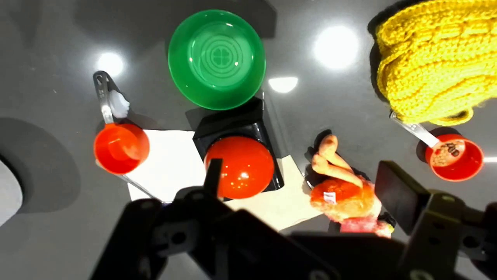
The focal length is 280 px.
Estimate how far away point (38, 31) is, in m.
0.387
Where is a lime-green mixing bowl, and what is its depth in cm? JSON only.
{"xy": [216, 55], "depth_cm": 38.4}
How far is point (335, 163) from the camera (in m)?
0.431
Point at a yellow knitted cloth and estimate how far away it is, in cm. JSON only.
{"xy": [437, 38], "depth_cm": 32.0}
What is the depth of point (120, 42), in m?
0.389
